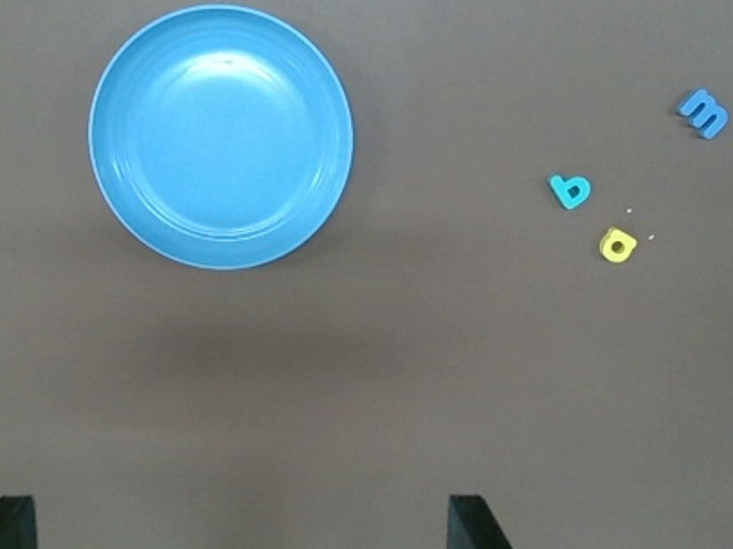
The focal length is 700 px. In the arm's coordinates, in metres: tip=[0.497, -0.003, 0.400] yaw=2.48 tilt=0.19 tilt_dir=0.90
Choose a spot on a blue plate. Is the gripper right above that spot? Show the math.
Blue plate: pixel (220, 135)
Where the gripper would land: (275, 184)
Error right in the picture ≈ -0.042 m
Error up in the picture ≈ 0.039 m
Picture right, in the arm's axes = (cos(yaw), sin(yaw)) = (cos(2.48), sin(2.48)) = (-0.789, 0.614)
Picture up, in the arm's axes = (-sin(yaw), cos(yaw)) = (-0.614, -0.789)
Move = error right × picture right + error up × picture up = -0.042 × (-0.789, 0.614) + 0.039 × (-0.614, -0.789) = (0.009, -0.057) m
Target = tip + move = (0.497, -0.003) + (0.009, -0.057) = (0.506, -0.060) m
Length of the move = √(0.009² + (-0.057)²) = 0.058 m
Lined up (within 0.02 m)? 0.058 ≥ 0.02, so no
